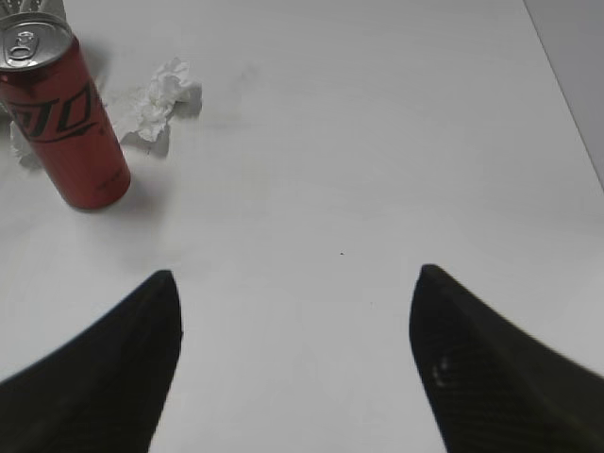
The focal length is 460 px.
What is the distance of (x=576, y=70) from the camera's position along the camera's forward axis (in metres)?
0.504

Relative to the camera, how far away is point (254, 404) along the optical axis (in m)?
0.293

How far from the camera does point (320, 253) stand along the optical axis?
0.360 m

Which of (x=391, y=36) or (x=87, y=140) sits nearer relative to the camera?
(x=87, y=140)

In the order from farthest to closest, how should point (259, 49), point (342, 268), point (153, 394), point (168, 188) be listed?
point (259, 49) > point (168, 188) > point (342, 268) > point (153, 394)

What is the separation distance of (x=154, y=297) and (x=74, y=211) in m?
0.306

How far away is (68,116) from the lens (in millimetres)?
294

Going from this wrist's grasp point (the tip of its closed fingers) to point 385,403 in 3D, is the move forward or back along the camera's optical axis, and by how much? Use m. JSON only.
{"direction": "forward", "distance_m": 0.177}

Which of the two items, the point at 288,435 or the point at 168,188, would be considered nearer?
the point at 288,435

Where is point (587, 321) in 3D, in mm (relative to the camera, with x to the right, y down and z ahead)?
(207, 82, 341)

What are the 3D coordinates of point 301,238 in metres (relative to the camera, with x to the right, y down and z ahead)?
(-0.002, 0.023, 0.367)

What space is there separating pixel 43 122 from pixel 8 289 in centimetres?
12.6

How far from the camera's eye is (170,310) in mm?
111

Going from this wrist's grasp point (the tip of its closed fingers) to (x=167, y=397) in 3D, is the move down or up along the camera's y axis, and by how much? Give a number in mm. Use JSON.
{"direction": "down", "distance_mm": 93}

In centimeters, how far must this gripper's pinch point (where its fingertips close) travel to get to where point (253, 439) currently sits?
19.8

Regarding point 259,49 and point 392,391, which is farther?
point 259,49

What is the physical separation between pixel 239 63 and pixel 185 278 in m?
0.252

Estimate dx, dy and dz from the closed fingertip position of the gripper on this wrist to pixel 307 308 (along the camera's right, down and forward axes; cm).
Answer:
(0.3, 4.6, 21.2)

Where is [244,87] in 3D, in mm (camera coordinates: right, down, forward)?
(-59, -123, 466)

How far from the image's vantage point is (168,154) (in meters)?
0.409

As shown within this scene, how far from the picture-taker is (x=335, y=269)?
0.353 m

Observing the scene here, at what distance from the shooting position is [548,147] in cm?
44.2

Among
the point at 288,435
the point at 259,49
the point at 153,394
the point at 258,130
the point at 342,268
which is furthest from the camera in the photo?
the point at 259,49

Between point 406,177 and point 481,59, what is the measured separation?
0.667 feet

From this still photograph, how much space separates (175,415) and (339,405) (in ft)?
0.334

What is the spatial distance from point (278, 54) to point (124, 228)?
0.255 meters

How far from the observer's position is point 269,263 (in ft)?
1.155
